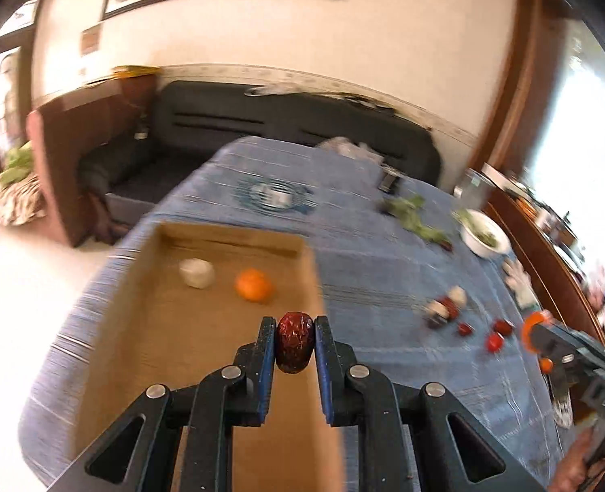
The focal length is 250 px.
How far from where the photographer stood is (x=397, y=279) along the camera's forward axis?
14.38 inches

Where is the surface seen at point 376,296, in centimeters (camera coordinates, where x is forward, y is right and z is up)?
(33.0, 10.3, -6.9)

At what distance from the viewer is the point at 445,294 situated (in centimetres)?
36.2

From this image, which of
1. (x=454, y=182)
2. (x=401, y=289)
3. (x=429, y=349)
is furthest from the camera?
(x=454, y=182)

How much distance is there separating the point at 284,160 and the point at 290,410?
0.563m

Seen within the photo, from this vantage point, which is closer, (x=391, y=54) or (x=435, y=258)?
(x=435, y=258)

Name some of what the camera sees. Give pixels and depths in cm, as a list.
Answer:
- dark red date (295, 341): 10.5 cm
- shallow cardboard box (143, 311): 22.2 cm

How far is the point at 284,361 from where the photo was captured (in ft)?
0.344

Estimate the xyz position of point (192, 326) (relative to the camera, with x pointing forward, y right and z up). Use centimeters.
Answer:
(22.7, -11.3, -8.1)

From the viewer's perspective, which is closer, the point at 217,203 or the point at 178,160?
the point at 217,203

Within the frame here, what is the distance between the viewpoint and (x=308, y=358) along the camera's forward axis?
10.7 cm

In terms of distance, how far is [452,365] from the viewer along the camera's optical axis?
0.260m

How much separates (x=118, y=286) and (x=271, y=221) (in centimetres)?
25.8

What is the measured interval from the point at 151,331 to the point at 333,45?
1679mm

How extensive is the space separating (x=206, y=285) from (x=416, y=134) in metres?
1.460

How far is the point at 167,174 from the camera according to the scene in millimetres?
1148

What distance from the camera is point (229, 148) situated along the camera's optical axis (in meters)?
0.593

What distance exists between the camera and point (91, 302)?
20.6cm
